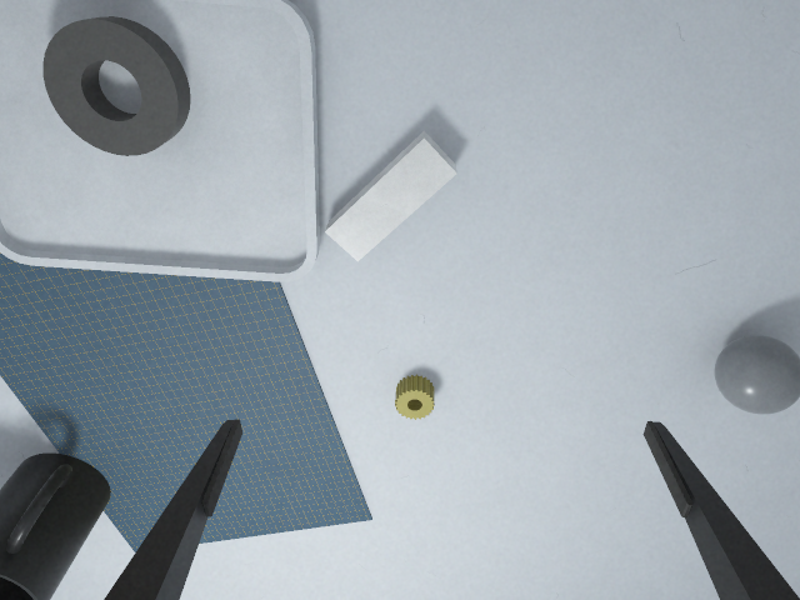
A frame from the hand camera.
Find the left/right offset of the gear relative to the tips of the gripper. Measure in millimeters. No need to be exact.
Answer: left: 10
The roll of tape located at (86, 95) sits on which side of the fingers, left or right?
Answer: left
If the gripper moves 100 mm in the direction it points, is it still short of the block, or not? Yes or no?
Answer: yes
